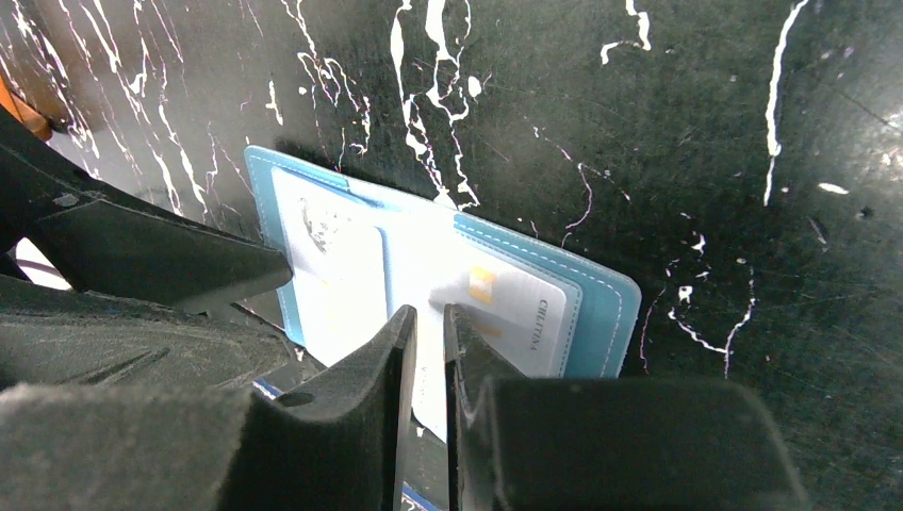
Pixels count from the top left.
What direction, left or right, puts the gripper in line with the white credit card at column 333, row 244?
left
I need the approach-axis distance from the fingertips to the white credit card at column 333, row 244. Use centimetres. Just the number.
3.5
